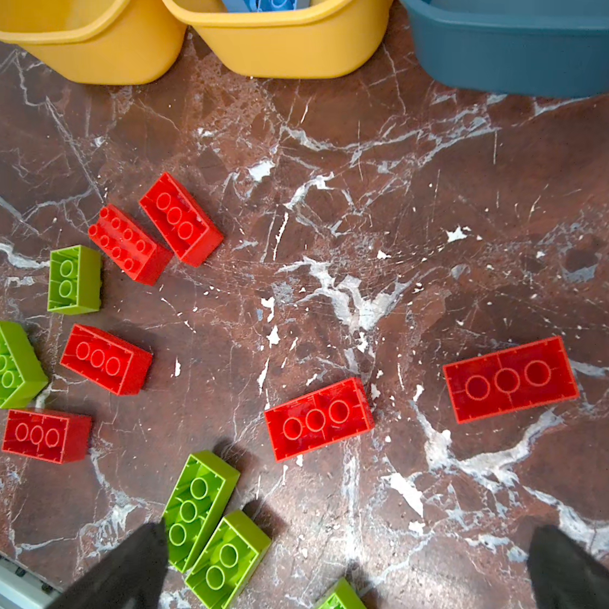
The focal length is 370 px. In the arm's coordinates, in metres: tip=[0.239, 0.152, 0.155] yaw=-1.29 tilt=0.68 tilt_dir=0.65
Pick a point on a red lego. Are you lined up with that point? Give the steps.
Red lego: at (525, 376)
Going straight down, the gripper lands at: (405, 453)
Error right in the image ≈ 0.070 m
Error up in the image ≈ 0.043 m
Image right, in the arm's axes = (cos(yaw), sin(yaw)) = (cos(-1.29), sin(-1.29)) = (0.277, -0.961)
Image up, in the arm's axes = (-sin(yaw), cos(yaw)) = (0.961, 0.277)
Move = error right × image right + error up × image up = 0.070 × (0.277, -0.961) + 0.043 × (0.961, 0.277) = (0.061, -0.055) m
New position = tip + move = (0.239, 0.152) + (0.061, -0.055) = (0.300, 0.097) m
Length of the move = √(0.061² + (-0.055)²) = 0.082 m
Lined up (within 0.02 m)? 0.082 ≥ 0.02, so no
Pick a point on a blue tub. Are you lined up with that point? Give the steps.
Blue tub: at (558, 48)
Going straight down, the gripper lands at: (405, 453)
Error right in the image ≈ 0.092 m
Error up in the image ≈ 0.199 m
Image right, in the arm's axes = (cos(yaw), sin(yaw)) = (cos(-1.29), sin(-1.29)) = (0.277, -0.961)
Image up, in the arm's axes = (-sin(yaw), cos(yaw)) = (0.961, 0.277)
Move = error right × image right + error up × image up = 0.092 × (0.277, -0.961) + 0.199 × (0.961, 0.277) = (0.217, -0.033) m
New position = tip + move = (0.239, 0.152) + (0.217, -0.033) = (0.456, 0.119) m
Length of the move = √(0.217² + (-0.033)²) = 0.219 m
Lined up (within 0.02 m)? 0.219 ≥ 0.02, so no
